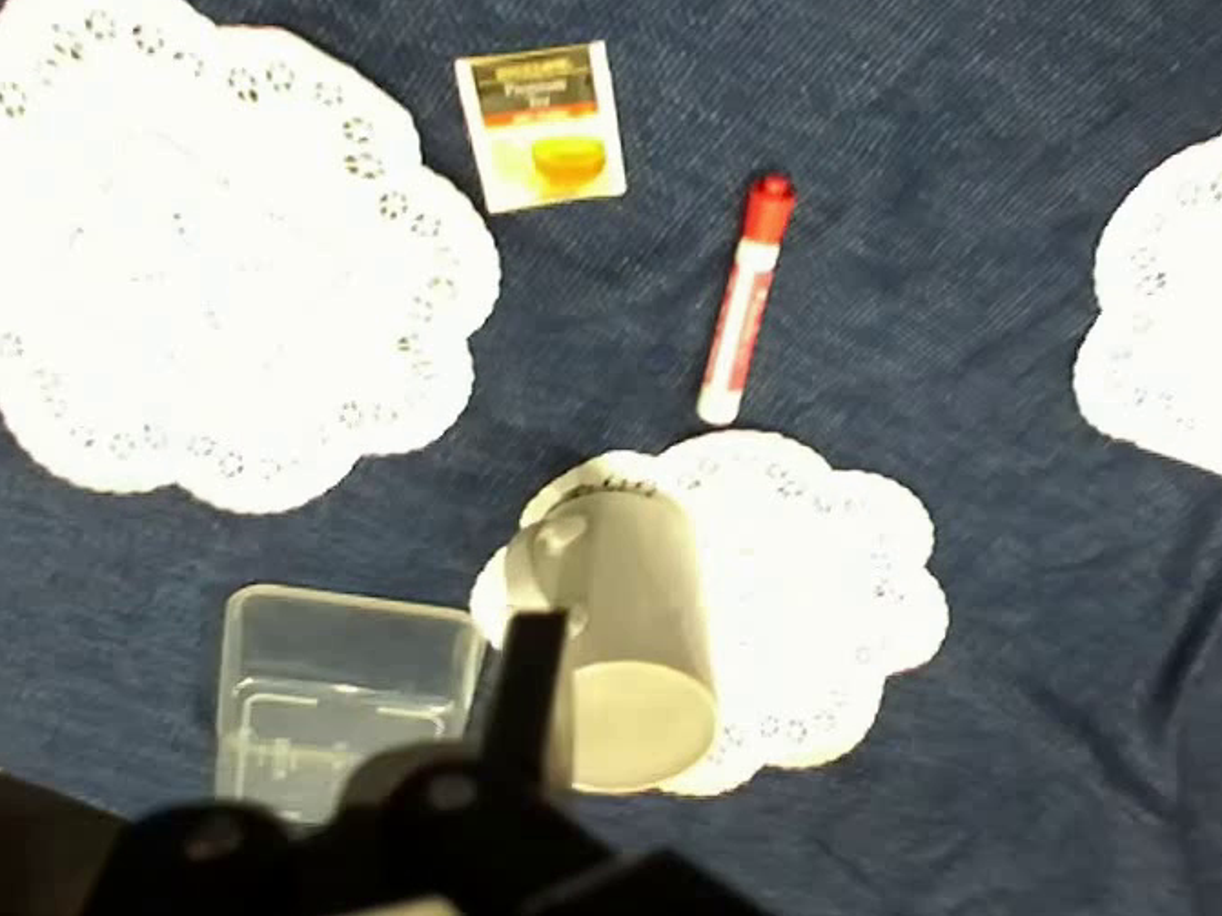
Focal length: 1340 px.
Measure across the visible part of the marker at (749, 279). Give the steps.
True size: about 11.6 cm
Endpoints: (711, 422), (778, 173)
Size in the image = sqrt((778 - 711)^2 + (422 - 173)^2) = 258 px
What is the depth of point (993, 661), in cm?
75.8
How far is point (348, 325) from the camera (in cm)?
57.4
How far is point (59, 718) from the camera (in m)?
0.728
